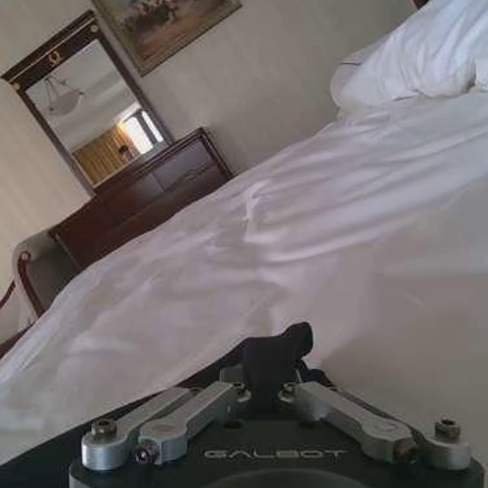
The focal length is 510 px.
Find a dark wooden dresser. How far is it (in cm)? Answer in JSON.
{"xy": [164, 179], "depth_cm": 312.6}
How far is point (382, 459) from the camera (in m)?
0.12
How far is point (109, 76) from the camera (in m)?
3.39
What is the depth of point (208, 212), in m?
1.11
